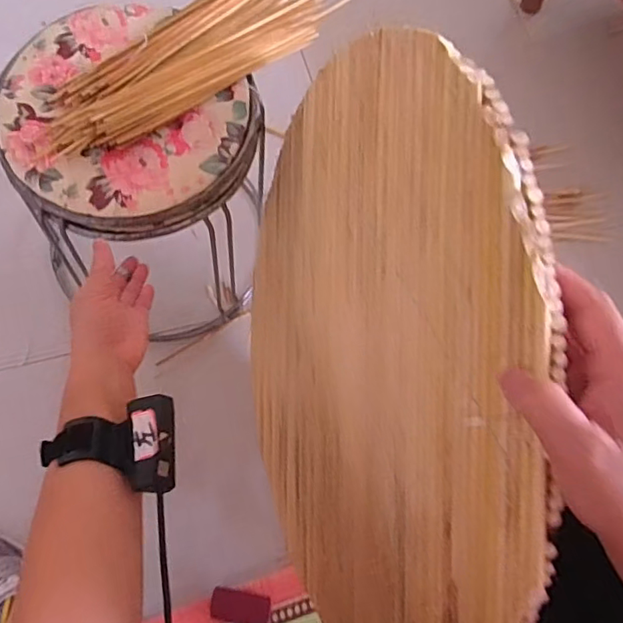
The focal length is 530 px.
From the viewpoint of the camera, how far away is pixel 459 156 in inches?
13.47

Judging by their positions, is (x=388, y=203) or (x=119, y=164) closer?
(x=388, y=203)

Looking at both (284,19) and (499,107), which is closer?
(499,107)

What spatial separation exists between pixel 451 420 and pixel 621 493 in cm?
10.8

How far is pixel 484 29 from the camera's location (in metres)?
1.19

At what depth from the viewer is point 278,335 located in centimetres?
69.3

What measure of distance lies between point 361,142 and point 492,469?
0.29 m

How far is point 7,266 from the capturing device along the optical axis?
0.83 metres

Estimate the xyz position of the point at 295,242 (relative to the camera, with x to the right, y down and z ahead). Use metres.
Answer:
(-0.022, -0.082, 0.635)

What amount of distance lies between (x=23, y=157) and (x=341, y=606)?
556 millimetres

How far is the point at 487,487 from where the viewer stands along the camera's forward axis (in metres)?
0.33

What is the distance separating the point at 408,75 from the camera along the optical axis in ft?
1.31

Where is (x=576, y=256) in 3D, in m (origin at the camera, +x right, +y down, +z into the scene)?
(0.449, -0.096, 1.000)

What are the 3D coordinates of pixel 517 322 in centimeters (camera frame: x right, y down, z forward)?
(10.5, 0.6, 29.8)

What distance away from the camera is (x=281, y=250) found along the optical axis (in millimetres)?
690

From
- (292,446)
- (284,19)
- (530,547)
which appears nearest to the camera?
(530,547)

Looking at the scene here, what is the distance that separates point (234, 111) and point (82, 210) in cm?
19.5

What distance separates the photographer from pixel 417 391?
15.36 inches

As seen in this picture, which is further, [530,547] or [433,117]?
[433,117]

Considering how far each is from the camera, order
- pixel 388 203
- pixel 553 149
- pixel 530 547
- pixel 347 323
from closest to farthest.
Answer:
pixel 530 547 < pixel 388 203 < pixel 347 323 < pixel 553 149

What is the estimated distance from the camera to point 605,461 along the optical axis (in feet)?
0.85

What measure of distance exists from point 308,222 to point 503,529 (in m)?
0.37

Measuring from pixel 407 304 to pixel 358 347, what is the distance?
8.9 cm
